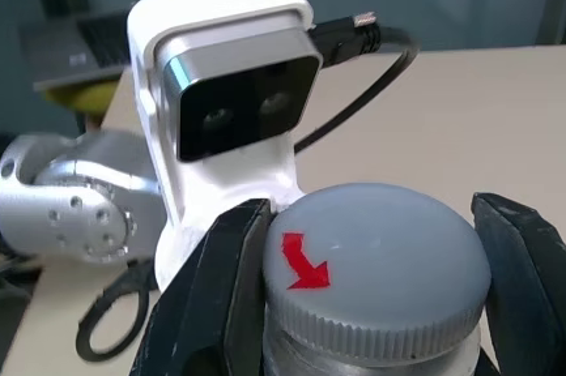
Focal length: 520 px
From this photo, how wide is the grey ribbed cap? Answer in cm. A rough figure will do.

About 5 cm.

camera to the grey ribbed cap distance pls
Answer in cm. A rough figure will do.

About 11 cm.

